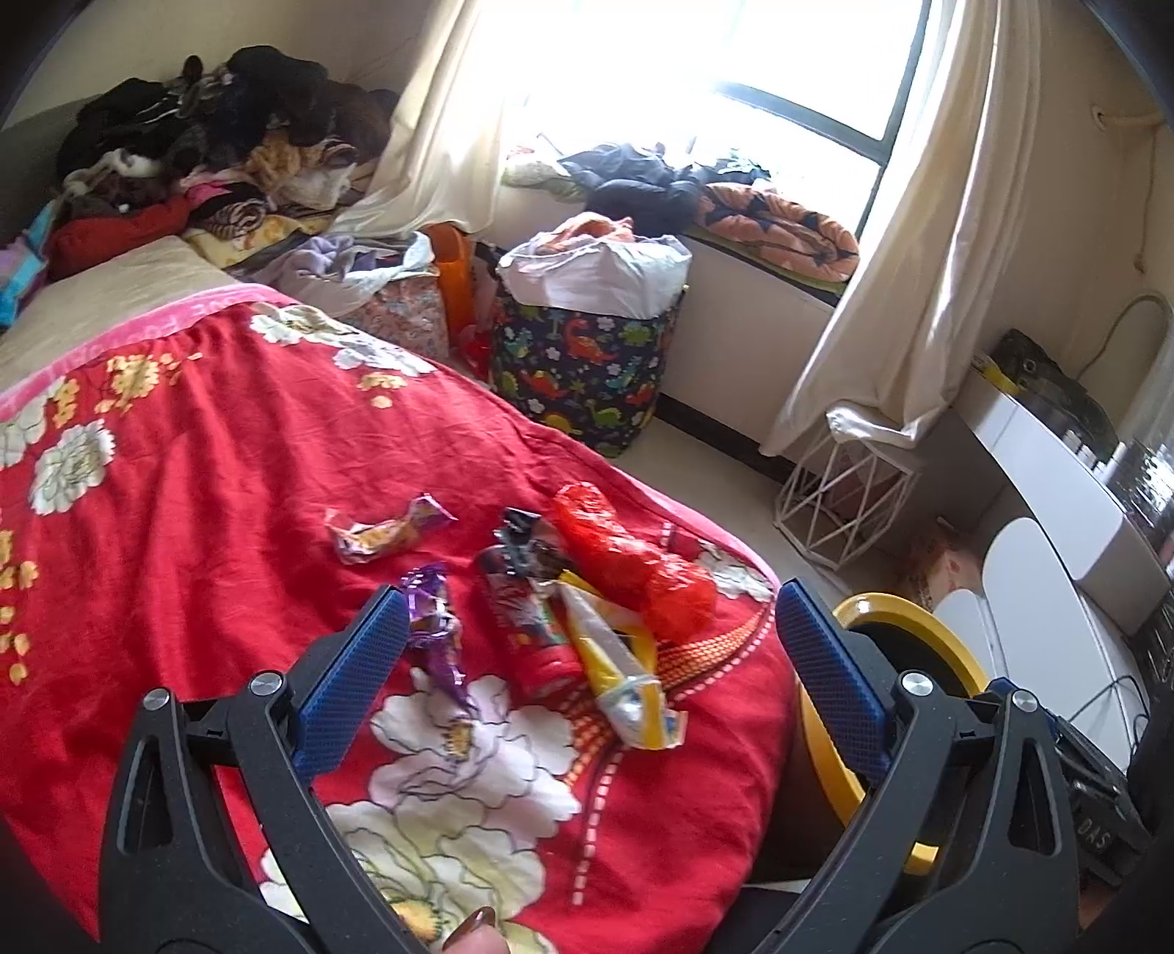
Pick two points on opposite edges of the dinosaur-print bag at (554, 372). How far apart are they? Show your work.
Physical span ≈ 51.0 cm
Edges: (491, 372), (662, 372)
Apparent span = 662 − 491 = 171 px
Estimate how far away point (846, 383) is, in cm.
114.7
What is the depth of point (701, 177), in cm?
123.8
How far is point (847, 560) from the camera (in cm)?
120.5
